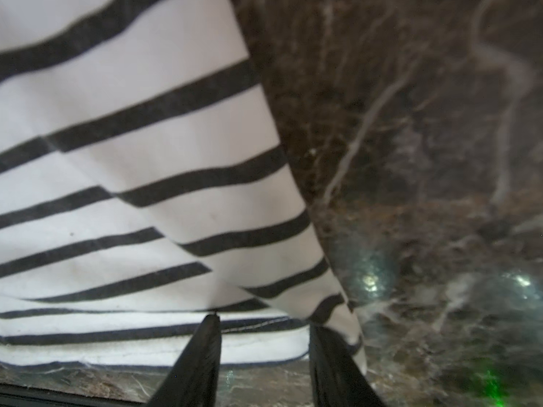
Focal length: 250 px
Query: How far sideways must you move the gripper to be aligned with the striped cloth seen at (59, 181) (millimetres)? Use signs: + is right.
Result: -59
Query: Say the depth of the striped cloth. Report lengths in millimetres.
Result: 70
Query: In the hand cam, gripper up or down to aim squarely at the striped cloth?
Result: up
